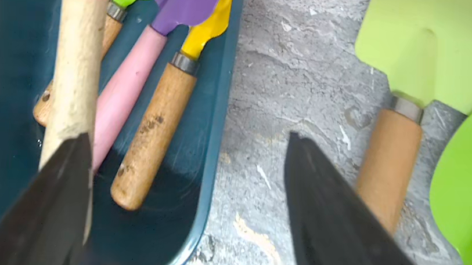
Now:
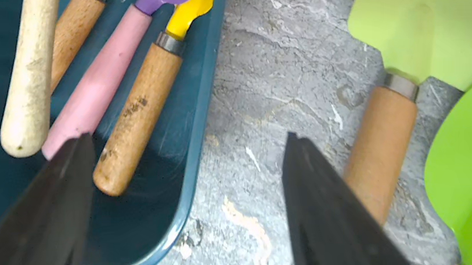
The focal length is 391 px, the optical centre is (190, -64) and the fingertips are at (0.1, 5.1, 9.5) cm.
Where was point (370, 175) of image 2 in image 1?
[377, 195]
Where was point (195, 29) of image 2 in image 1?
[209, 49]
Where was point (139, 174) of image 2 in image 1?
[154, 189]
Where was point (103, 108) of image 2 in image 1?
[119, 125]
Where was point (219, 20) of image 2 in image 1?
[233, 41]
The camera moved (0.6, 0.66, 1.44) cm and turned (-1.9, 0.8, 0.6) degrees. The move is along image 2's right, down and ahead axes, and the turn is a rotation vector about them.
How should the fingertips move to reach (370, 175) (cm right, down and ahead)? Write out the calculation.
In image 1: (377, 195)
Lens distortion: small
Corrected for the turn = (377, 195) rotated by (1.9, -0.8, -0.6) degrees = (369, 173)
Shift in y = 173 − 175 = -2 px, too small to triangulate
Depth by eye ≈ 19.2 cm
Right of the camera ≈ 8.9 cm
Down from the camera ≈ 11.0 cm
From the fingertips = (right, down, depth) − fingertips = (8.9, 11.0, 19.2) − (0.1, 5.1, 9.5) = (8.8, 5.9, 9.7) cm
Between the fingers? no
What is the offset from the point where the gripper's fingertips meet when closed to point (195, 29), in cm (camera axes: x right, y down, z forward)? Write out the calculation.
In image 1: (209, 49)
Lens distortion: small
Corrected for the turn = (209, 49) rotated by (1.9, -0.8, -0.6) degrees = (204, 35)
Shift in x = 204 − 195 = 9 px, too small to triangulate
Depth by eye ≈ 25.1 cm
Right of the camera ≈ 0.3 cm
Down from the camera ≈ 5.6 cm
From the fingertips = (right, down, depth) − fingertips = (0.3, 5.6, 25.1) − (0.1, 5.1, 9.5) = (0.2, 0.5, 15.6) cm
Between the fingers? no
